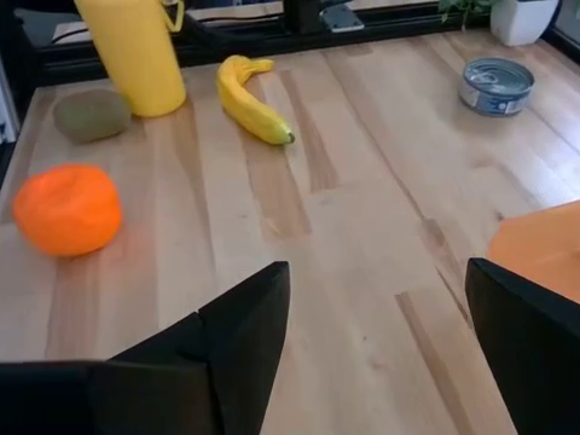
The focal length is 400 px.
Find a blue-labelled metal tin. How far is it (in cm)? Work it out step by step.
Pixel: (498, 82)
Opposite edges: (463, 80), (528, 94)
Span in the image = sqrt((528 - 463)^2 + (94 - 80)^2) = 66 px
Physical span ≈ 7.7 cm
Depth = focal length * physical span / span in the image = 400 * 7.7 / 66 = 46.7 cm
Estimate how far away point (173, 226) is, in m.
0.35
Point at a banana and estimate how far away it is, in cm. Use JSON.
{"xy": [248, 110], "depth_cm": 42.7}
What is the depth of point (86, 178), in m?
0.31
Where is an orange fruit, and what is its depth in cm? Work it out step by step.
Pixel: (65, 201)
Opposite edges: (56, 167), (77, 254)
Span in the image = sqrt((77 - 56)^2 + (254 - 167)^2) = 89 px
Physical span ≈ 7.2 cm
Depth = focal length * physical span / span in the image = 400 * 7.2 / 89 = 32.4 cm
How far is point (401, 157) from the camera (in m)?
0.42
